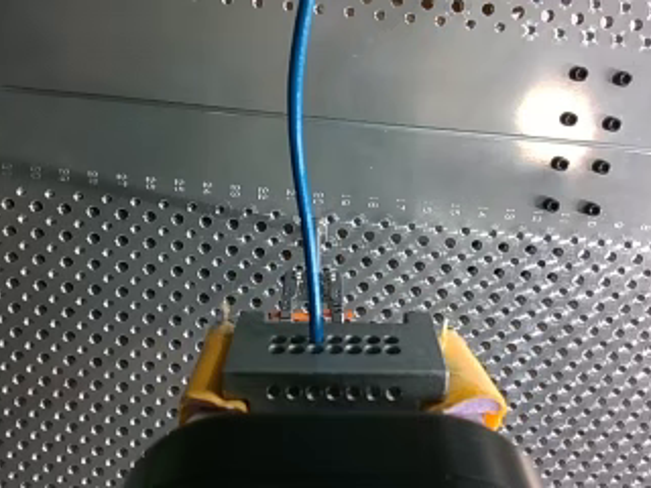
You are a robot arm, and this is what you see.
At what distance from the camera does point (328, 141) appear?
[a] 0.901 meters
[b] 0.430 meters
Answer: b
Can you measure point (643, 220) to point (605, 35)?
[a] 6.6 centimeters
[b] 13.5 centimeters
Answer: b
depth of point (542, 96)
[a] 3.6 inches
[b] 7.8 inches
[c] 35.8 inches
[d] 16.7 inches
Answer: d
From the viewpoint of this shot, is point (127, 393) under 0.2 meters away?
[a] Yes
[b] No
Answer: b
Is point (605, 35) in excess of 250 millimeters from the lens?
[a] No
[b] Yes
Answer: b
